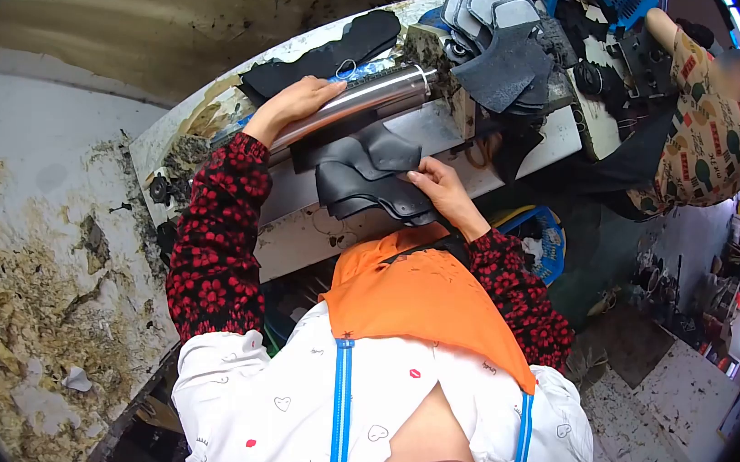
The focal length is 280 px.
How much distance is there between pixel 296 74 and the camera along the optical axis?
19.63 inches

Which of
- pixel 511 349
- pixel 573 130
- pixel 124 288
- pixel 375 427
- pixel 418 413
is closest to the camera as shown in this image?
pixel 375 427

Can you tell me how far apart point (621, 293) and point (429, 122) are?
2338mm

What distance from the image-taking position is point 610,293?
57.98 inches

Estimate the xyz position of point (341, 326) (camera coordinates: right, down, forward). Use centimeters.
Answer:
(-2.4, 8.2, 23.0)

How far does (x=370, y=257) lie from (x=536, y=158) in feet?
1.658

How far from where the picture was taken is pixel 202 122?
1.769 ft

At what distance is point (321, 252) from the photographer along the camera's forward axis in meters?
0.636

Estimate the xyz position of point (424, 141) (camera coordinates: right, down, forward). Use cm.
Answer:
(8.9, -14.5, 43.2)

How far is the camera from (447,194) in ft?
1.321

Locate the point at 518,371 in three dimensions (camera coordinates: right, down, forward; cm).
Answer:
(13.6, 12.9, 20.6)

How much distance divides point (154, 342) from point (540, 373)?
80.6 cm

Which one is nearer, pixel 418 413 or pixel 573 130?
pixel 418 413

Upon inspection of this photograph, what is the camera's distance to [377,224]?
0.627 m

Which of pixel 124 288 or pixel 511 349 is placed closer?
pixel 511 349

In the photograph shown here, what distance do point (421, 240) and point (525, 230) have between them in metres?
0.946

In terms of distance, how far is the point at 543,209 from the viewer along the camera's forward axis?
3.485 ft

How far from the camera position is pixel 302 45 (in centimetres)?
52.0

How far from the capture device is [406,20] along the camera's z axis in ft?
1.708

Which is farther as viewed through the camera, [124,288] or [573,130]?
[573,130]

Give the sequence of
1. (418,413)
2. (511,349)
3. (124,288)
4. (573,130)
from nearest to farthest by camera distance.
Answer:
(418,413) < (511,349) < (124,288) < (573,130)

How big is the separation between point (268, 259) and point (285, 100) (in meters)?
0.415

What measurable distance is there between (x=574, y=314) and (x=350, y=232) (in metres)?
1.781
